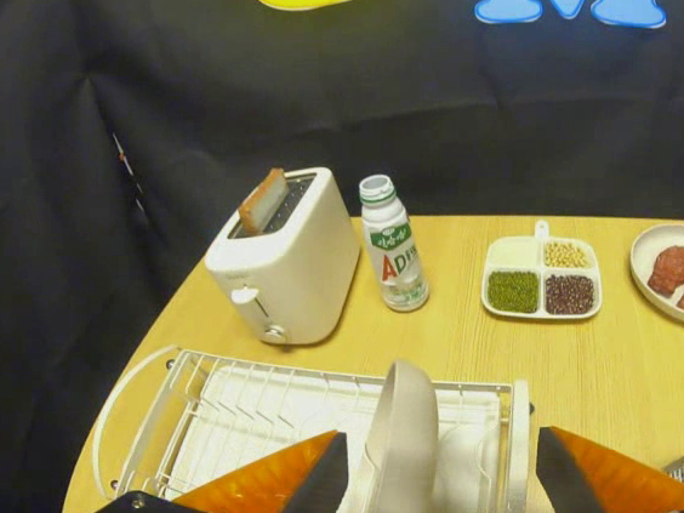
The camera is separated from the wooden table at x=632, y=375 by 12.9 inches.
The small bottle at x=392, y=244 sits 17.2 inches from the camera.
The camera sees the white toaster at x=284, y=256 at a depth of 16.8 inches.
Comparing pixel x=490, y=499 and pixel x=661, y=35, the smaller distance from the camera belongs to pixel x=490, y=499.
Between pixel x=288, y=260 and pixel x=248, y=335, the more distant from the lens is pixel x=248, y=335.
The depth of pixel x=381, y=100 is 25.5 inches.
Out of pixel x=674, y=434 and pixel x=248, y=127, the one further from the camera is pixel x=248, y=127.
